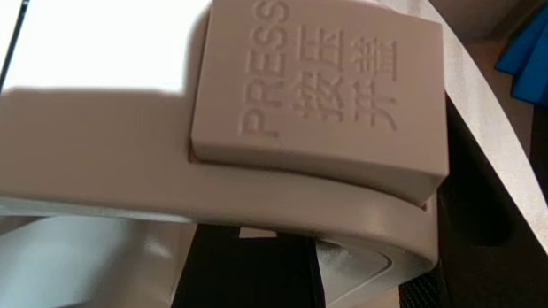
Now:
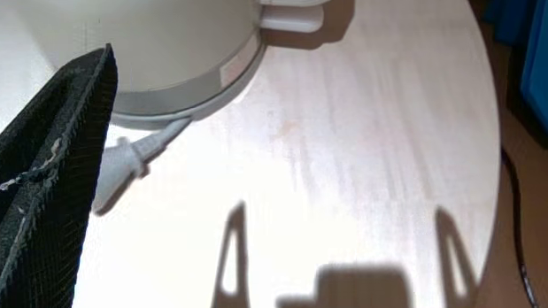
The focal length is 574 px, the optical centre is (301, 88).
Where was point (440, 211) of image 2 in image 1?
out of view
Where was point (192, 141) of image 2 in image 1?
out of view
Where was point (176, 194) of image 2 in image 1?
out of view
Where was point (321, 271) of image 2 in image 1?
out of view
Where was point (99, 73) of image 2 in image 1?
on the gripper
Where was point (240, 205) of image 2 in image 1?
out of view
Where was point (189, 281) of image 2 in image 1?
out of view
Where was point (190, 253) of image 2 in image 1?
out of view
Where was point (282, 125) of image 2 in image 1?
out of view
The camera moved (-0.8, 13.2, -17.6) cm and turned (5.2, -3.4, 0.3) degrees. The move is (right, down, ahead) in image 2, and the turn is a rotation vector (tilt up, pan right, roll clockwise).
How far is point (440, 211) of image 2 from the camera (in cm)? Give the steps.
Match in image 1: out of view, so can't triangulate
Depth by eye ≈ 33.1 cm
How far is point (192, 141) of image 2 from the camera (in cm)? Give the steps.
Match in image 1: out of view, so can't triangulate
Depth by eye ≈ 34.2 cm
